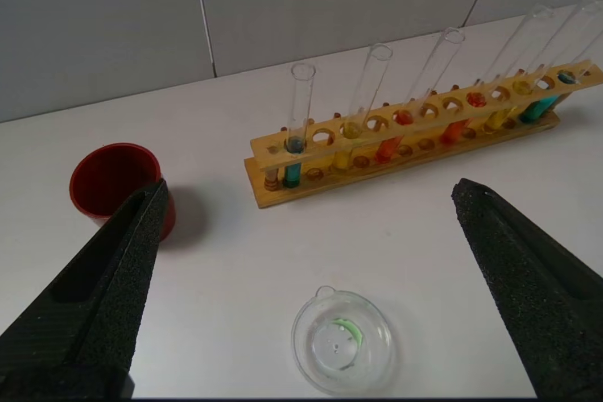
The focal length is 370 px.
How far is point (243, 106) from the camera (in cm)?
50.1
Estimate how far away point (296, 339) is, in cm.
35.7
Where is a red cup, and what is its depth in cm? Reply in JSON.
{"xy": [118, 169], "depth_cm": 37.8}
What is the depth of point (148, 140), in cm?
47.0
